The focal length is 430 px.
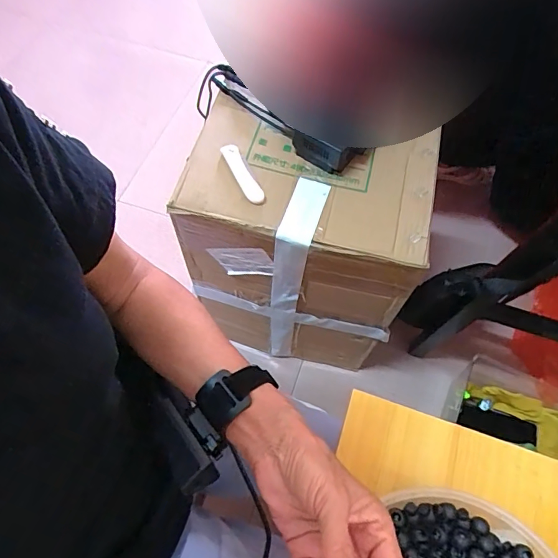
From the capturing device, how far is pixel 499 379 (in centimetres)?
92.4

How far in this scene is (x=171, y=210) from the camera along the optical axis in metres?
0.540

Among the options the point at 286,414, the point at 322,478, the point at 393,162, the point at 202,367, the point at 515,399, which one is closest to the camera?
the point at 322,478

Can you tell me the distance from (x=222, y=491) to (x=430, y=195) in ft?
1.478

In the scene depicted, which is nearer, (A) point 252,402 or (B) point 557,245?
(A) point 252,402

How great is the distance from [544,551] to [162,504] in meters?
0.313

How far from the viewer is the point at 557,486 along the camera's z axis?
396 millimetres

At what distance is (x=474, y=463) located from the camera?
0.406 metres

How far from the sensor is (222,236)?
57.1 centimetres

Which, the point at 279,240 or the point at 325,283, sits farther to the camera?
the point at 325,283

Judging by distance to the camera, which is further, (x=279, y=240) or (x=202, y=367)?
(x=279, y=240)

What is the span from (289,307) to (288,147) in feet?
0.867

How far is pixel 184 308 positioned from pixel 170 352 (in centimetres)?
3.8

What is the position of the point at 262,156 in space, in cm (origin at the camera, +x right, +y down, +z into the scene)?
(-2.2, -16.5, 57.7)

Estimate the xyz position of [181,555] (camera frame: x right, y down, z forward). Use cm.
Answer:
(-9.9, 28.2, 43.5)

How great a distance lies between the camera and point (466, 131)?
1045 millimetres

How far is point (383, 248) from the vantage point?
1.749 ft

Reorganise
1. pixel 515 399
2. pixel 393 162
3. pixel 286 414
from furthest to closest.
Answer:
pixel 515 399 > pixel 393 162 > pixel 286 414

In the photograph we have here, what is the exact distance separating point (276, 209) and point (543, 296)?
0.747 m

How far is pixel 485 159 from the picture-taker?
109.9 cm

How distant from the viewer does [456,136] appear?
1.082 metres

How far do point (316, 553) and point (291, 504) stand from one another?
0.105ft

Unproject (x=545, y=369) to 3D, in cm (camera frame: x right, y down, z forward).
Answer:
(59.5, 20.2, 95.3)
